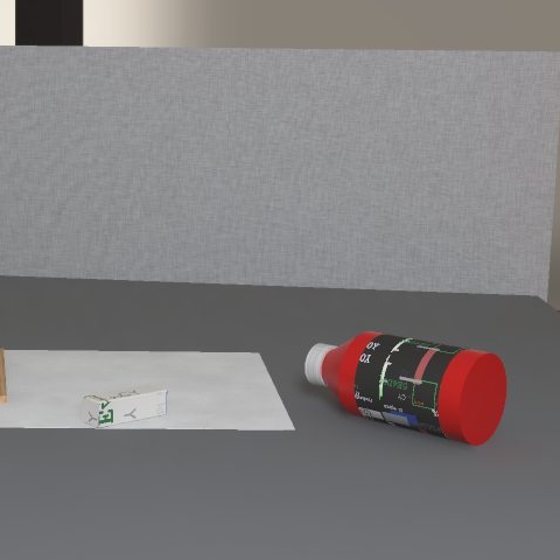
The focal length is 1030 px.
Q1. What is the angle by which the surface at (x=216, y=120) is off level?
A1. 90°

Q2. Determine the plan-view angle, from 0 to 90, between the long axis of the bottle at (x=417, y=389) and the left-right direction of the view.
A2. 40°

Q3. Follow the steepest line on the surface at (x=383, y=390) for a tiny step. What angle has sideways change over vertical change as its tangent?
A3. 0°

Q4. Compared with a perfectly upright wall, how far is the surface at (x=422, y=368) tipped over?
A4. 39°

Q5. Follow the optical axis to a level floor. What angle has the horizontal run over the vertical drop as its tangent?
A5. 82°

